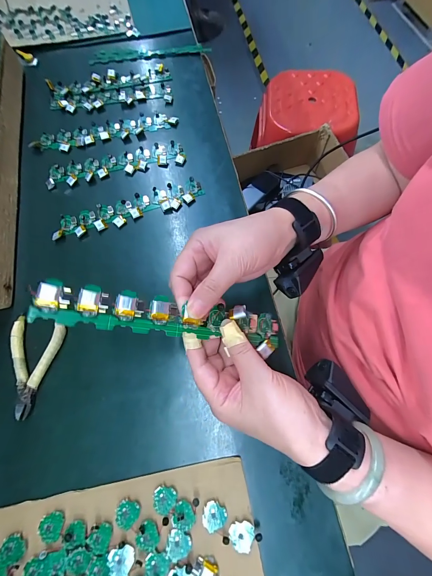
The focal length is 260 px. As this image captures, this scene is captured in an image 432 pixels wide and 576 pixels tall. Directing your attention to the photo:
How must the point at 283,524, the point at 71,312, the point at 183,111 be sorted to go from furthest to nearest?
1. the point at 183,111
2. the point at 283,524
3. the point at 71,312

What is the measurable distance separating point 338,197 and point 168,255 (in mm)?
231

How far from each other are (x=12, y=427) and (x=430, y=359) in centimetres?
43.4

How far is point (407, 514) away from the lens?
21.8cm

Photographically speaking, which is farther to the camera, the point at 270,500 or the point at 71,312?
the point at 270,500

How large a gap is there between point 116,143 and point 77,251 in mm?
210

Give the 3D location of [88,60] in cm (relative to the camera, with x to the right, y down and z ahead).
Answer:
(-26.1, -46.8, 53.8)

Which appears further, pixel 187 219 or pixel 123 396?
pixel 187 219

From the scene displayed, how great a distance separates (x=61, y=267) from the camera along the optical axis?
1.263ft

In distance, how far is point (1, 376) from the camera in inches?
12.66

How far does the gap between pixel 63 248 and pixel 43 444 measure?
257mm

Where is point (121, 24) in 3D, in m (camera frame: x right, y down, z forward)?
(-0.204, -0.566, 0.562)

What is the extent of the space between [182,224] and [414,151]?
0.937 ft

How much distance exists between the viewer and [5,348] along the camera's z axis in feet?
1.10

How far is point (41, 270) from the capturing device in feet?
1.25

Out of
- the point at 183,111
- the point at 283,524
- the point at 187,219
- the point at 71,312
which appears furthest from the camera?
the point at 183,111

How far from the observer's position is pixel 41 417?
12.07 inches

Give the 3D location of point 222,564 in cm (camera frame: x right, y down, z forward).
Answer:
(0.6, 27.4, 25.9)

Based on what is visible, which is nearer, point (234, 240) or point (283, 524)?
point (234, 240)

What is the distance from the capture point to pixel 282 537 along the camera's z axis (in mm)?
273

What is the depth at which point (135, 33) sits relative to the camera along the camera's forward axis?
0.55 m

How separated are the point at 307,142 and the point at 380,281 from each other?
20.14 inches

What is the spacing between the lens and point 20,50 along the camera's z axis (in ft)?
1.76
